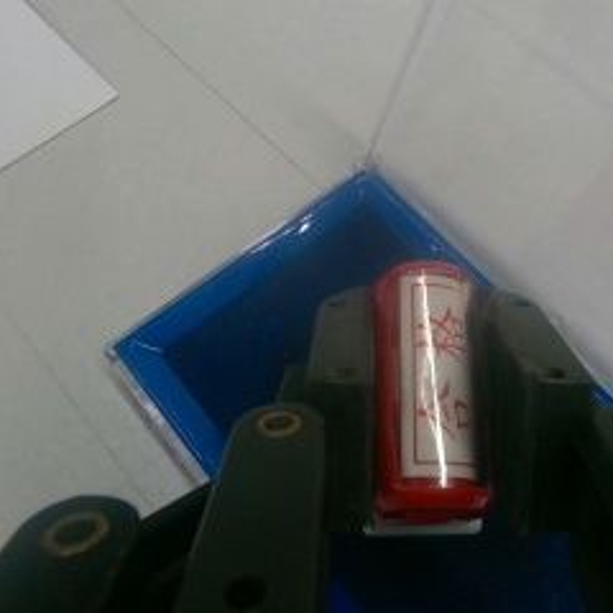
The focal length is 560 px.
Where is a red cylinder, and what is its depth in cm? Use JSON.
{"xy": [430, 471], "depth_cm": 8.7}
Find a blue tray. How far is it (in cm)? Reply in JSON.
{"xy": [205, 358], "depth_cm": 13.3}
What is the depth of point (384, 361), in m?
0.096
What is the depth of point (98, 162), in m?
0.173
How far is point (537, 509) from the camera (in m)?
0.078
